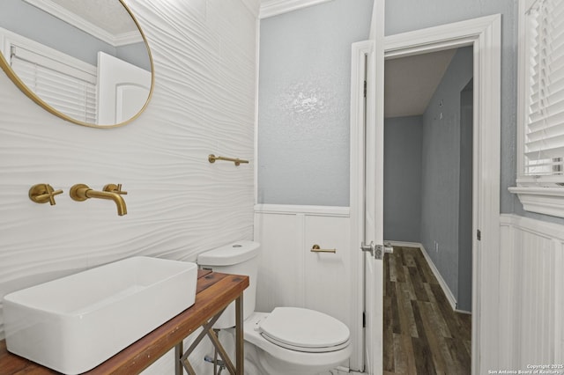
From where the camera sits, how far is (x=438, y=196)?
3.63 m

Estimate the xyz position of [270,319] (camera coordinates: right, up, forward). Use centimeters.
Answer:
(-6, -69, 144)

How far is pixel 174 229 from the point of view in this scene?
4.05ft

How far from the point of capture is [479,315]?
1.50 metres

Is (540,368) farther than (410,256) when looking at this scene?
No

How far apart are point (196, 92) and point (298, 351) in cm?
131

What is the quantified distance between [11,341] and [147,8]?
3.82 ft

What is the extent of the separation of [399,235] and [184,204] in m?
4.88

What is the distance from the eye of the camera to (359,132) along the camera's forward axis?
67.2 inches

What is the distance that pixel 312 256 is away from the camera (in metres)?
1.82

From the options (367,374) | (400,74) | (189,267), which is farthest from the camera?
(400,74)

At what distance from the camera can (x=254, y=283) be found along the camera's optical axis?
1541mm

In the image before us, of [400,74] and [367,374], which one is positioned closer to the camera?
[367,374]

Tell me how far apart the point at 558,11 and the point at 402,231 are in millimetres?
4604

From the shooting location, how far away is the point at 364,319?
1.72 metres

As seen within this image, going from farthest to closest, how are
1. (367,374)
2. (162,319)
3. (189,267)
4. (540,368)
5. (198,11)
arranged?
(367,374) → (198,11) → (540,368) → (189,267) → (162,319)

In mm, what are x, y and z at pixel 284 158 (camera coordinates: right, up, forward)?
(15, 202, 1904)

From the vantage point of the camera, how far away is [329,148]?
5.90ft

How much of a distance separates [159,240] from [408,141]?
514 centimetres

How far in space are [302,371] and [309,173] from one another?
3.60 ft

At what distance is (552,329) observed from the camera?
3.45ft

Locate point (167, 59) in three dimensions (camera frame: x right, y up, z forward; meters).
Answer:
(-0.49, 0.56, 1.20)

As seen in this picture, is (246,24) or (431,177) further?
(431,177)
